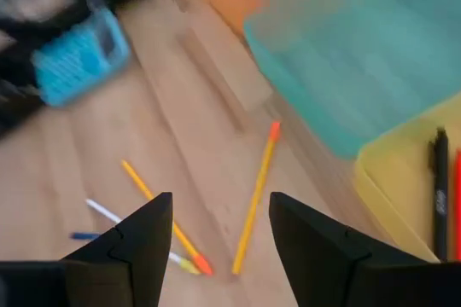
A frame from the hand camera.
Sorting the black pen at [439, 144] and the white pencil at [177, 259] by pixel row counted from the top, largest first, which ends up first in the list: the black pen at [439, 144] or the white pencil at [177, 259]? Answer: the white pencil
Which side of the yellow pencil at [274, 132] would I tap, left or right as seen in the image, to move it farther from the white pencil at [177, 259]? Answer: left
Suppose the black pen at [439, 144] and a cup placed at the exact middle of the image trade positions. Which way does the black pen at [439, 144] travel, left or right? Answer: left
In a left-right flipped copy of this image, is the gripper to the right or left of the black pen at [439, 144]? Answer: right
